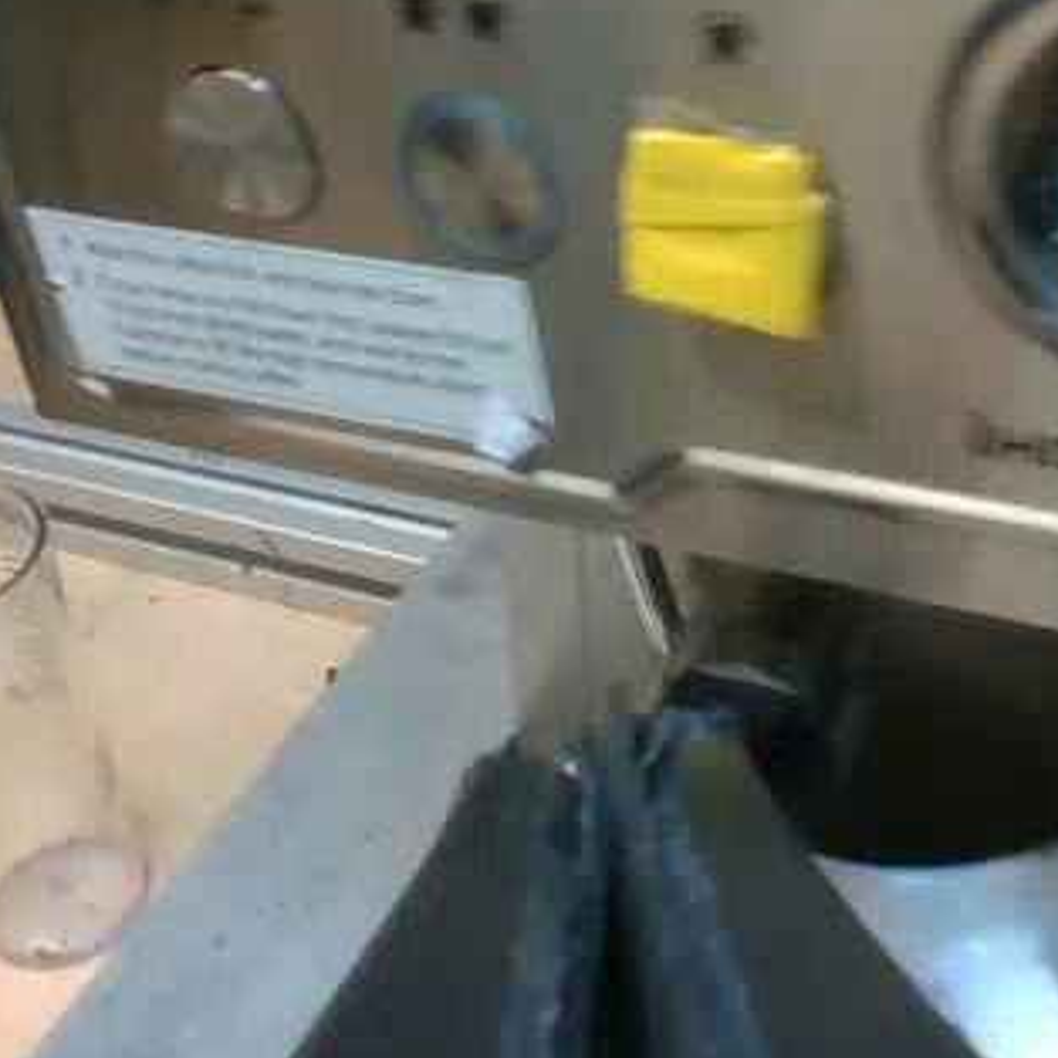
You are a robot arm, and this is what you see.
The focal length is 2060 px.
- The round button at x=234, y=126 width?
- 1.9 centimetres
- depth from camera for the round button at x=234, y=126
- 22.8 centimetres
